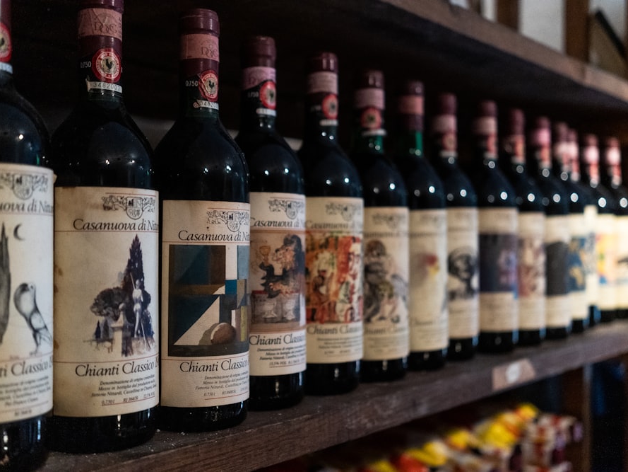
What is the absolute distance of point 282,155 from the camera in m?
0.73

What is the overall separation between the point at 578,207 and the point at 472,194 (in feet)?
1.25

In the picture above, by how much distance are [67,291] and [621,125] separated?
136cm

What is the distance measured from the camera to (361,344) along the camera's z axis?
829 millimetres

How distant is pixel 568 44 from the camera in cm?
145

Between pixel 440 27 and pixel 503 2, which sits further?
pixel 503 2

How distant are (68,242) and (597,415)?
5.14ft

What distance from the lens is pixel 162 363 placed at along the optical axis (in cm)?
63

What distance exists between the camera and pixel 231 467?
1.97 ft

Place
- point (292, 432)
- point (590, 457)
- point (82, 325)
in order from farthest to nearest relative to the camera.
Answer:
1. point (590, 457)
2. point (292, 432)
3. point (82, 325)

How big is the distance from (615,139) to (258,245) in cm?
110

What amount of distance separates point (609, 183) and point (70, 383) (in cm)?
133

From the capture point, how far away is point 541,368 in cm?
108

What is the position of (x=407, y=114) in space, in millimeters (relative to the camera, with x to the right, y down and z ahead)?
(140, -182, 988)

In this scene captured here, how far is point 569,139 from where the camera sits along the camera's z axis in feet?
4.52

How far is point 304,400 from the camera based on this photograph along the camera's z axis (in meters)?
0.76

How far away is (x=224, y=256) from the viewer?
635mm

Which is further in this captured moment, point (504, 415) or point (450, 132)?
point (504, 415)

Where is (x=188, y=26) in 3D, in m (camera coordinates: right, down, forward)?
(-0.12, -0.20, 0.63)

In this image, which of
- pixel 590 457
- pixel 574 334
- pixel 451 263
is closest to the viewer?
pixel 451 263

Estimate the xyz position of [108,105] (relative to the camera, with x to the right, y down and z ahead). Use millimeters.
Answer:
(-185, -118, 588)

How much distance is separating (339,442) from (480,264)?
19.1 inches

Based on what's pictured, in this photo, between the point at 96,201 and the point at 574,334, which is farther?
the point at 574,334
